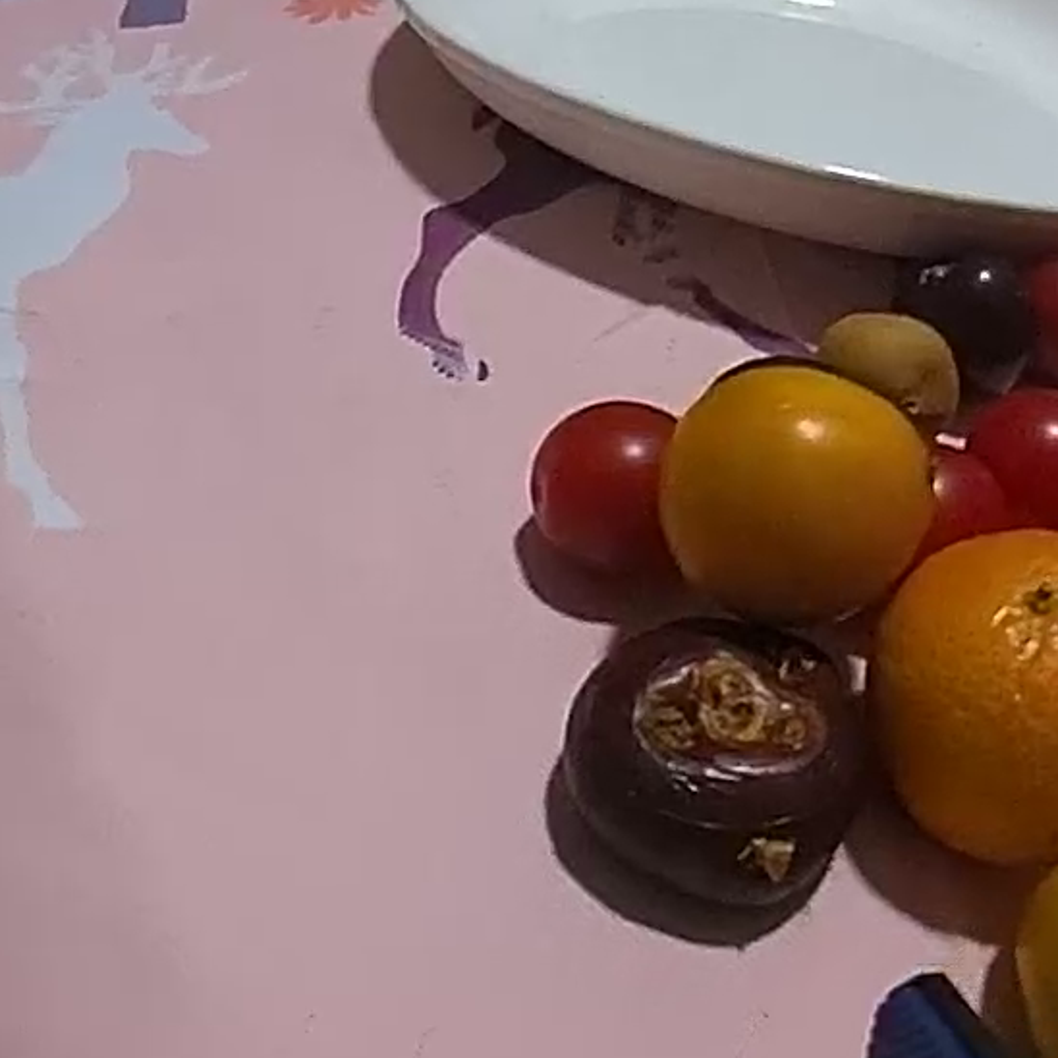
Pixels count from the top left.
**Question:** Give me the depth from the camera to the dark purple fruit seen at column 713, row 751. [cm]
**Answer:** 14.7 cm.

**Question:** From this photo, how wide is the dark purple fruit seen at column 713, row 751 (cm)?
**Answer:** 4.0 cm.

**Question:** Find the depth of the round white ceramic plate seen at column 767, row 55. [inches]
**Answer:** 12.5 in.

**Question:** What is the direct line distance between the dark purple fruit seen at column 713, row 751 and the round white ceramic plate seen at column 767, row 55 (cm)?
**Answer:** 27.1 cm.

